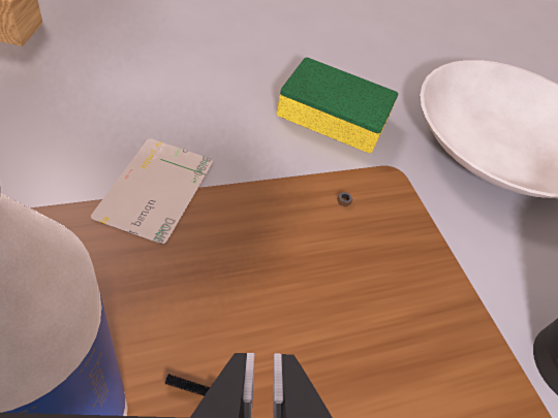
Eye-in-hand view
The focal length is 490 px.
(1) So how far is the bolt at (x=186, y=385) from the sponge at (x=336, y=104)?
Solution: approximately 0.243 m
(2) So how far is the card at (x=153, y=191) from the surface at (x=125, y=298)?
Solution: approximately 0.085 m
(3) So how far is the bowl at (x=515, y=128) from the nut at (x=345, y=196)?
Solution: approximately 0.197 m
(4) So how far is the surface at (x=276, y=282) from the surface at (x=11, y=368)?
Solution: approximately 0.197 m
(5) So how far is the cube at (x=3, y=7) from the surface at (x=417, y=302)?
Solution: approximately 0.394 m
